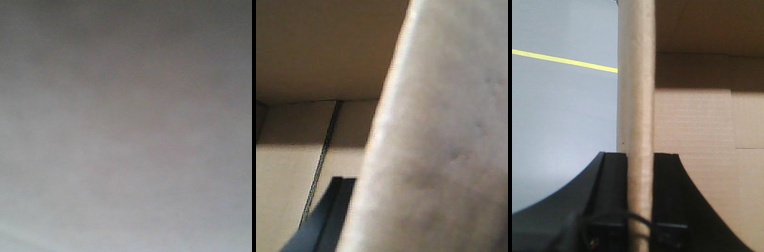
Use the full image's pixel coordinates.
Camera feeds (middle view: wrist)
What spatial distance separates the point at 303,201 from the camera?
0.424 metres

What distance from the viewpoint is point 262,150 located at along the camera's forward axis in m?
0.481

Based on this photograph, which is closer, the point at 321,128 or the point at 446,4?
the point at 446,4

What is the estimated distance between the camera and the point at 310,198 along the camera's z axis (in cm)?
42.1

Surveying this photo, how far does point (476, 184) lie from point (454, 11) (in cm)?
3.6

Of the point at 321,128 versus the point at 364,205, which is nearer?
the point at 364,205

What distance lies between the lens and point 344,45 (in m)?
0.331

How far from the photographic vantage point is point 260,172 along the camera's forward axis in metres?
0.469

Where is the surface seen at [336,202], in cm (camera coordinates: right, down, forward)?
(-0.9, 1.6, 10.0)

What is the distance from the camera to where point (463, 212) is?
94 mm

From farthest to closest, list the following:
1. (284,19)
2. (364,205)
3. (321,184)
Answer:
(321,184), (284,19), (364,205)

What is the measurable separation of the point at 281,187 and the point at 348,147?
2.83 inches

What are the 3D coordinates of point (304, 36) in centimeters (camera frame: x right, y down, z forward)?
(-5.3, -6.2, 32.6)

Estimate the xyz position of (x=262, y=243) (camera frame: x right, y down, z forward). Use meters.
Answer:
(-0.098, 0.098, 0.427)

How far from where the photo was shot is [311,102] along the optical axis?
0.456 metres

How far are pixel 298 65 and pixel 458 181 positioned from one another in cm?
30.0

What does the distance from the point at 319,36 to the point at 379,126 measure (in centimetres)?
24.5

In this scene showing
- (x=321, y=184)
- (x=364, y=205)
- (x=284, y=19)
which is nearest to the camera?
(x=364, y=205)

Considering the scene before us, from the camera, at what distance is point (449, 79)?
0.089 m

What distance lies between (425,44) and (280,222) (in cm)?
36.5

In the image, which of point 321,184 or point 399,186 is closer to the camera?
point 399,186

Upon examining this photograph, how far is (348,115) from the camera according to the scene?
1.452 feet
